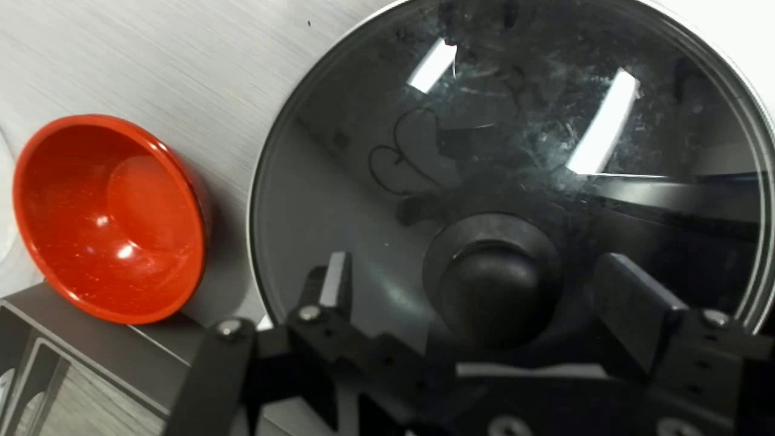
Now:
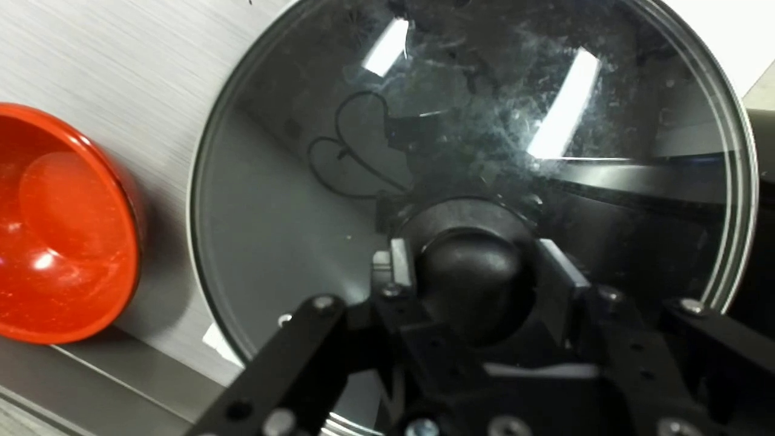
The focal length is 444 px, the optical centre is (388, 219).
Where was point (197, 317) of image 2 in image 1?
[252, 307]
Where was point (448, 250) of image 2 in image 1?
[474, 260]
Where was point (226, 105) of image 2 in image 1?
[285, 124]
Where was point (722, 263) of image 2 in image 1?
[754, 283]
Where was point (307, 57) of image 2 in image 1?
[356, 83]
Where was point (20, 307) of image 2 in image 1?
[105, 291]
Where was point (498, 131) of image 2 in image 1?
[526, 152]
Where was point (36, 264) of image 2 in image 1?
[119, 253]
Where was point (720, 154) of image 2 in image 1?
[754, 173]
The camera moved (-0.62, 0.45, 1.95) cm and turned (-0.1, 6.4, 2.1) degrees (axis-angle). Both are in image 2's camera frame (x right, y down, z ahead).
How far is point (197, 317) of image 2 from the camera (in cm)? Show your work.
In image 1: (252, 307)
Lens distortion: small
Corrected for the turn = (252, 307) rotated by (0.1, -6.4, -2.1) degrees = (199, 316)
Disparity in x = 199 − 197 = 2 px, too small to triangulate
Depth by eye ≈ 35.6 cm
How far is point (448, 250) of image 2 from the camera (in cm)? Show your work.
In image 1: (474, 260)
Lens distortion: small
Corrected for the turn = (474, 260) rotated by (0.1, -6.4, -2.1) degrees = (425, 256)
Disparity in x = 425 − 448 = -23 px
Pixels from centre = 425 − 388 = 37 px
Depth = (focal length × move right − pixels from centre × move ahead) ÷ disparity = (444 × (-0.62) − 37 × 1.95) ÷ (-23) = (-275.28 − 72.15) ÷ (-23) = -347.43 ÷ (-23) = 15.1 cm
